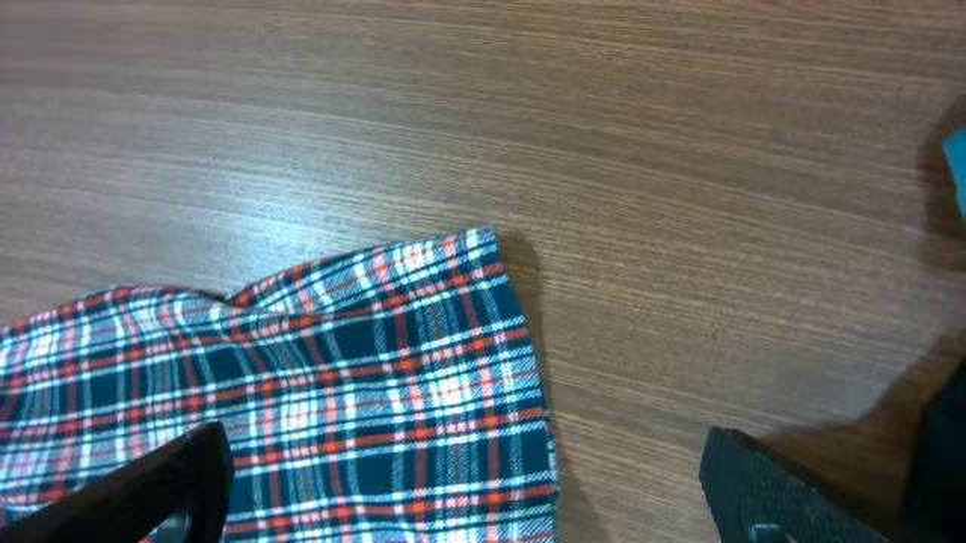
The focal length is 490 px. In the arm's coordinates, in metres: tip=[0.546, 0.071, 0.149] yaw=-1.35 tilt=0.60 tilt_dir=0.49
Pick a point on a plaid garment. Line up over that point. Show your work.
Plaid garment: pixel (356, 364)
Spot straight below the gripper: (534, 385)
Offset right in the picture ≈ -0.092 m
Offset up in the picture ≈ 0.008 m
Picture right, in the arm's axes = (cos(yaw), sin(yaw)) = (cos(-1.35), sin(-1.35)) = (0.219, -0.976)
Picture up, in the arm's axes = (-sin(yaw), cos(yaw)) = (0.976, 0.219)
Move = offset right × picture right + offset up × picture up = -0.092 × (0.219, -0.976) + 0.008 × (0.976, 0.219) = (-0.012, 0.092) m
New position = tip + move = (0.546, 0.071) + (-0.012, 0.092) = (0.534, 0.163) m
Distance to move = √((-0.012)² + 0.092²) = 0.093 m
Lined up to begin with (within 0.02 m)? 0.093 ≥ 0.02, so no
